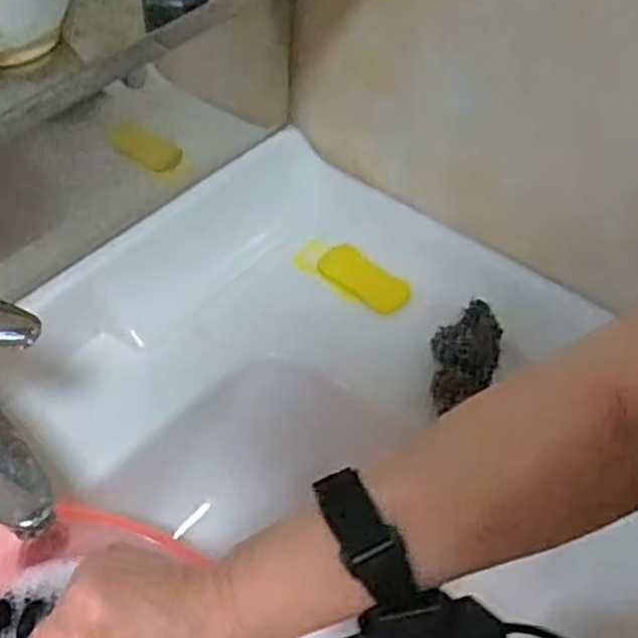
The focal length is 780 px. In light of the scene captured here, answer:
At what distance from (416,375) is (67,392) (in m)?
0.273

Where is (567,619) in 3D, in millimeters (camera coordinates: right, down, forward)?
(152, 189, 517)

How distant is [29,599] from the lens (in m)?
0.508

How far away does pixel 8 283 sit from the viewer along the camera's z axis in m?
0.589

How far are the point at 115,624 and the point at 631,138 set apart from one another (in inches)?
16.90

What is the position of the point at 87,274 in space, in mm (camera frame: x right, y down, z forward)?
(-188, -36, 613)

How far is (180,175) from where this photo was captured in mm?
793

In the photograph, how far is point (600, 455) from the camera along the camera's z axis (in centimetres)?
33.7

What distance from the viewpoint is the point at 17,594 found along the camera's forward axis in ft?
1.662

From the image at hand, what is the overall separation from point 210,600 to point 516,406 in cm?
16.3

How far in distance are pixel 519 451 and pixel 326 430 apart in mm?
266

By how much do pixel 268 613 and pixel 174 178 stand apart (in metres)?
0.534

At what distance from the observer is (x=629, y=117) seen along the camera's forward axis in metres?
0.522

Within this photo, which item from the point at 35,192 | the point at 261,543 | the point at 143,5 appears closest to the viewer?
the point at 261,543

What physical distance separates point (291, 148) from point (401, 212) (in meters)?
0.117

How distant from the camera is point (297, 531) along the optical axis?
38.4 centimetres

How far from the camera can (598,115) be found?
0.530 meters

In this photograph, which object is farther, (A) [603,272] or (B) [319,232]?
(B) [319,232]

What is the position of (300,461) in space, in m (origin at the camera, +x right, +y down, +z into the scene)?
(-0.016, 0.109, 0.600)

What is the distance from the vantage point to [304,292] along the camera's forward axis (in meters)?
0.675

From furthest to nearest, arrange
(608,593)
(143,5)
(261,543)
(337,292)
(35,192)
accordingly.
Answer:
(337,292)
(35,192)
(608,593)
(143,5)
(261,543)

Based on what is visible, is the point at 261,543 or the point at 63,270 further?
the point at 63,270
